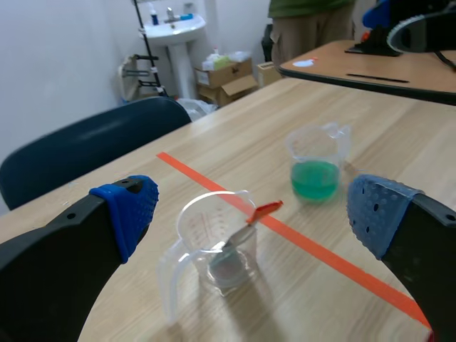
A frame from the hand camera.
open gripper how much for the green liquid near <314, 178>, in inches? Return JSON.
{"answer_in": 2.7}

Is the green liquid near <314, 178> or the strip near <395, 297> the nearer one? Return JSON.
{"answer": "strip"}

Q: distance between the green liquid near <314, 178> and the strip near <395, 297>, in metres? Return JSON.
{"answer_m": 0.183}

